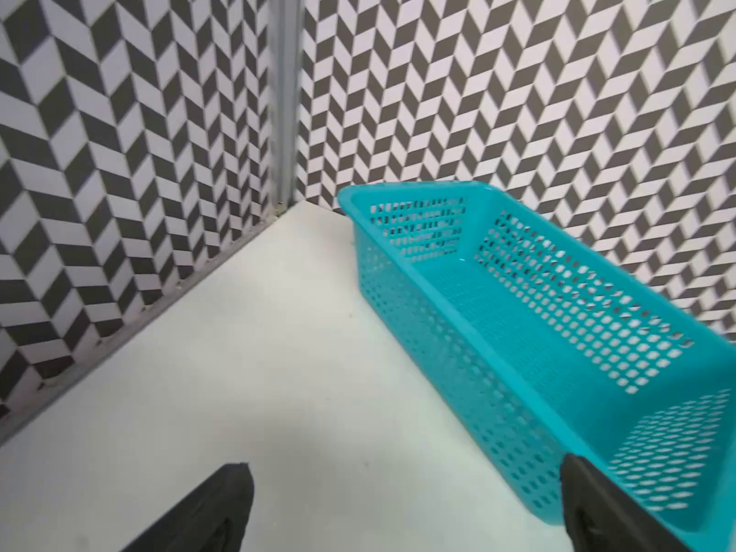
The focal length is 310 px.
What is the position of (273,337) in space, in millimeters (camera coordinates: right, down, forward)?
(-94, 60, 312)

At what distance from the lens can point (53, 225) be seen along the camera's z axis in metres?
0.26

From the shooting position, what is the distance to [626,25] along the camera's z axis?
343mm

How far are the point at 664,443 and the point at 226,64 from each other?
1.841 ft

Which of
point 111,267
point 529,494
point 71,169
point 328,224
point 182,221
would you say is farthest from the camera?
point 328,224

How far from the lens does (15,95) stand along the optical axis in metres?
0.21

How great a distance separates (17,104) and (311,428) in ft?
0.95

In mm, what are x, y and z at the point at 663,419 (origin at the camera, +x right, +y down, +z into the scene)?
(278, 126, 277)

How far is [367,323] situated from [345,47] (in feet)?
1.15

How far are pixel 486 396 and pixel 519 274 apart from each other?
25.6 cm

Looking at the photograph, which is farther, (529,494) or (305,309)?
(305,309)

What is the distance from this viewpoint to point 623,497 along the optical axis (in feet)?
0.23

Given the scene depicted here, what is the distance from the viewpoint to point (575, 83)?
0.38 meters

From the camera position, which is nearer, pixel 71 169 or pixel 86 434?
pixel 86 434

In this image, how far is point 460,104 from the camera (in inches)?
16.83

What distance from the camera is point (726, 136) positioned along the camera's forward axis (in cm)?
35.4

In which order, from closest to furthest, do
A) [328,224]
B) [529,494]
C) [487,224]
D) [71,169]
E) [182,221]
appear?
[529,494], [71,169], [182,221], [487,224], [328,224]

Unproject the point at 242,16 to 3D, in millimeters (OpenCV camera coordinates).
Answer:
(-146, -282, 380)

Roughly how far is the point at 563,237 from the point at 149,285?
19.58 inches

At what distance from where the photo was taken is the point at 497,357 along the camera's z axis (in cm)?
20.8

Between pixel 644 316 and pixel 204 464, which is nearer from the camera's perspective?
pixel 204 464

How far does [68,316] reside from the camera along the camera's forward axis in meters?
0.29

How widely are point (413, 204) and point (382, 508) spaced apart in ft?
1.04
